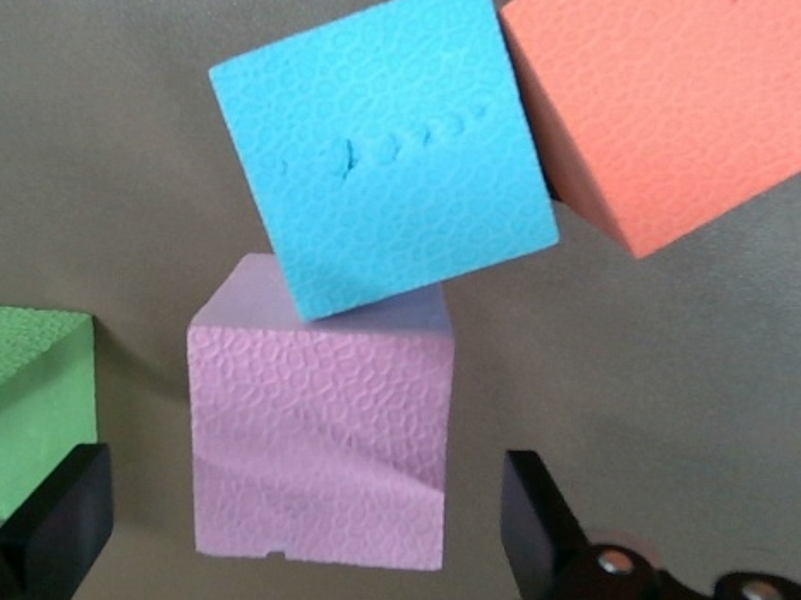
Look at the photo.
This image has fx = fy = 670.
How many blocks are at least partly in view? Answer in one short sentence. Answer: There are four blocks in view.
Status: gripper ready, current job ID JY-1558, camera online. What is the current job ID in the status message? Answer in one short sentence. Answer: The current job ID is JY-1558.
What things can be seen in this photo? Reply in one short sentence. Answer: There are light blue, orange-red, light purple and green blocks on a grey surface, along with black gripper fingers.
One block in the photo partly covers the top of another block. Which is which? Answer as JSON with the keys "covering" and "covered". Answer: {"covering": "light blue block", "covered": "light purple block"}
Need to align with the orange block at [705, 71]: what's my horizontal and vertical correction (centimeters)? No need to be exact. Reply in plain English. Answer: The end effector points straight at the orange block at [705, 71] after shifting 8cm right and 10cm up.
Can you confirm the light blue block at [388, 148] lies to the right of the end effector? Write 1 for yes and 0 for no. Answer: 1
